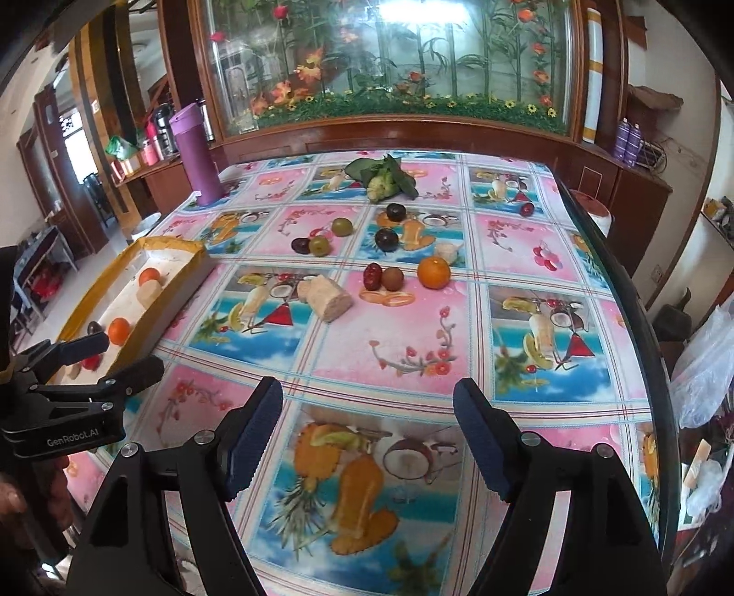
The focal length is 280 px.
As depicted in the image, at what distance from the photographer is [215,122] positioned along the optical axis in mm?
1111

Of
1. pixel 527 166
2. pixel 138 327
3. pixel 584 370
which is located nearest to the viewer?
pixel 584 370

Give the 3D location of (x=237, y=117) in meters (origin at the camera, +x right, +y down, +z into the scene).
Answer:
(-0.681, -1.015, 1.151)

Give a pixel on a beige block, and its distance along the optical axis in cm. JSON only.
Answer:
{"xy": [328, 298], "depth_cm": 23.6}

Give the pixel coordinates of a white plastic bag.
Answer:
[702,367]

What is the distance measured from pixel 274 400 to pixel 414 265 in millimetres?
229

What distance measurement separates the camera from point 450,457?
16.4 centimetres

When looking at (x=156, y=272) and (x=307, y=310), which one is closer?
(x=307, y=310)

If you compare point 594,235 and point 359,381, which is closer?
point 359,381

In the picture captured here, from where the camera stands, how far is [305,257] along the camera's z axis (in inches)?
12.75

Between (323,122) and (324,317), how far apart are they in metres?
1.198

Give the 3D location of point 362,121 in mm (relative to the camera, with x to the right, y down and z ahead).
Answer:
(-11, -808, 1043)

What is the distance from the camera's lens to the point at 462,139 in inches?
40.07

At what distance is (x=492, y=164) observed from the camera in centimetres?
43.9

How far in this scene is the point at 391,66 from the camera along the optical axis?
90.4 cm

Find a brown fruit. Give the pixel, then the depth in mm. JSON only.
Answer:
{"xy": [392, 278], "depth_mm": 262}

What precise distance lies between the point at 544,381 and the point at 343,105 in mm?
1343

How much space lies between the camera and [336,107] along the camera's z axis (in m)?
1.071

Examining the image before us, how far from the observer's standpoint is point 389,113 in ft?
3.405

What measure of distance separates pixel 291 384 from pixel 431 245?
0.220 metres
